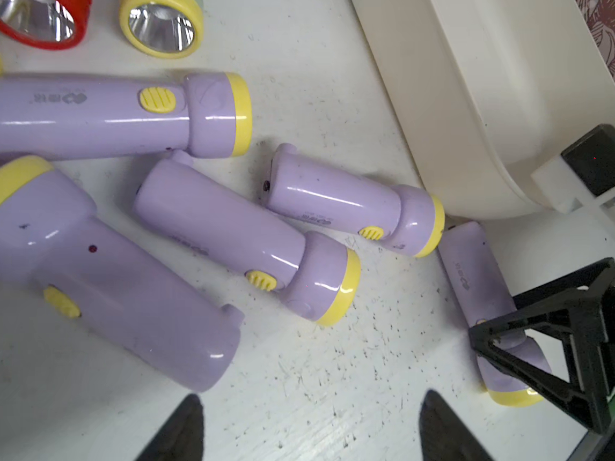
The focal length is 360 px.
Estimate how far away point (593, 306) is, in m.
0.18
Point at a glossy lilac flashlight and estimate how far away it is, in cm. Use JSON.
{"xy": [331, 198], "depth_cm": 21.8}
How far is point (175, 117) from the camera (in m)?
0.18
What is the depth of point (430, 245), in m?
0.24
